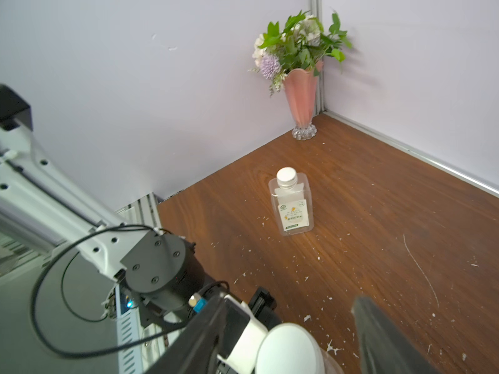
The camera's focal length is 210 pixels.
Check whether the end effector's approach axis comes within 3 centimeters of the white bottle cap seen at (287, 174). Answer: no
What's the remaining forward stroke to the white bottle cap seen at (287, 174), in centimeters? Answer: 31.8
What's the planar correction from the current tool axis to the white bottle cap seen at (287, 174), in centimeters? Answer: 1.2 right, 7.3 down
